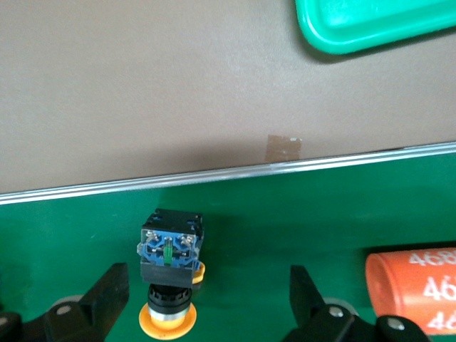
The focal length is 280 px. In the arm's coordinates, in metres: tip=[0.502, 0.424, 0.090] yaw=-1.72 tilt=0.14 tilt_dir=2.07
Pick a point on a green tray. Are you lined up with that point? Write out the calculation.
Green tray: at (339, 26)
Going straight down, the gripper lands at: (217, 251)
Error right in the picture ≈ 0.089 m
Error up in the picture ≈ 0.158 m
Picture right, in the arm's axes = (cos(yaw), sin(yaw)) = (cos(-1.72), sin(-1.72)) = (-0.149, -0.989)
Picture up, in the arm's axes = (-sin(yaw), cos(yaw)) = (0.989, -0.149)
Move = error right × picture right + error up × picture up = 0.089 × (-0.149, -0.989) + 0.158 × (0.989, -0.149) = (0.143, -0.112) m
Goal = tip + move = (0.502, 0.424) + (0.143, -0.112) = (0.645, 0.312) m
Length of the move = √(0.143² + (-0.112)²) = 0.182 m
Lined up (within 0.02 m)? 0.182 ≥ 0.02, so no
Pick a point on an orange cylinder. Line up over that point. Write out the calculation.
Orange cylinder: at (410, 283)
Going straight down, the gripper lands at: (217, 251)
Error right in the picture ≈ 0.113 m
Error up in the picture ≈ -0.002 m
Picture right, in the arm's axes = (cos(yaw), sin(yaw)) = (cos(-1.72), sin(-1.72)) = (-0.149, -0.989)
Picture up, in the arm's axes = (-sin(yaw), cos(yaw)) = (0.989, -0.149)
Move = error right × picture right + error up × picture up = 0.113 × (-0.149, -0.989) + (-0.002) × (0.989, -0.149) = (-0.019, -0.111) m
Goal = tip + move = (0.502, 0.424) + (-0.019, -0.111) = (0.483, 0.313) m
Length of the move = √((-0.019)² + (-0.111)²) = 0.113 m
Lined up before the move (within 0.02 m)? 0.113 ≥ 0.02, so no
